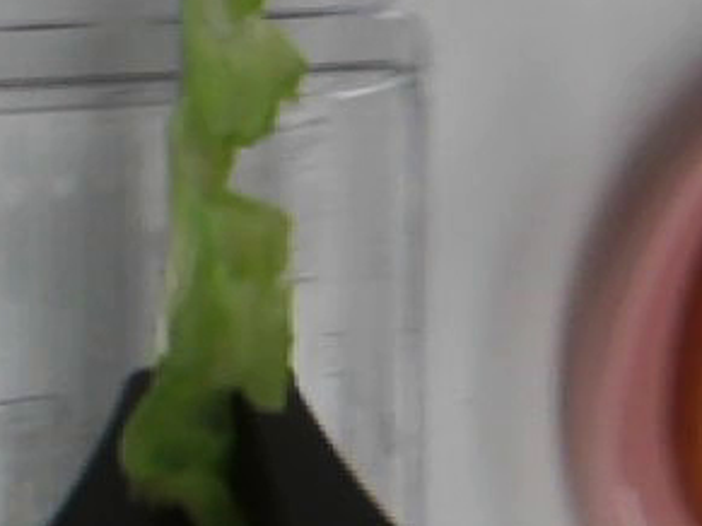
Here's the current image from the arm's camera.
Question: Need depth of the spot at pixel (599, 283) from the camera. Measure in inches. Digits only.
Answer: 12.2

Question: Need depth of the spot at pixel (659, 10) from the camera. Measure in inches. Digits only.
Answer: 11.9

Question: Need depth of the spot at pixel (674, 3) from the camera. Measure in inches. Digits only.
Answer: 11.9

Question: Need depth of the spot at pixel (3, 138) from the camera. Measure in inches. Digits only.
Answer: 10.4

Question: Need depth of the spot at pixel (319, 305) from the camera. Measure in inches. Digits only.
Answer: 11.4

